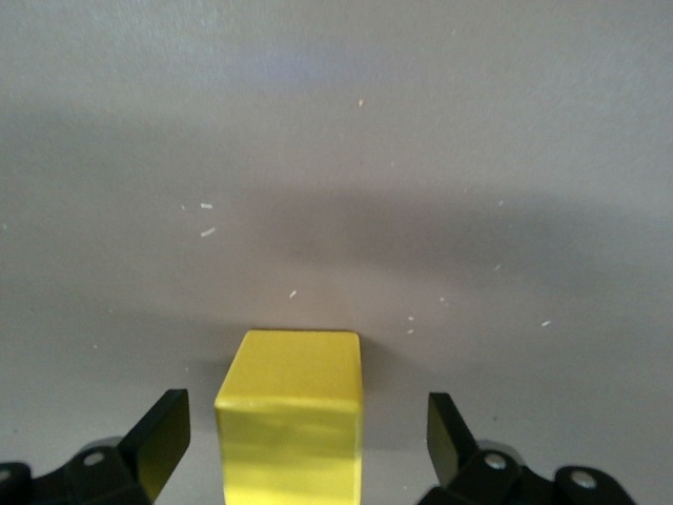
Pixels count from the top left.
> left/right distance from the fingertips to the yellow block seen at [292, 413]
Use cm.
0.5 cm left.
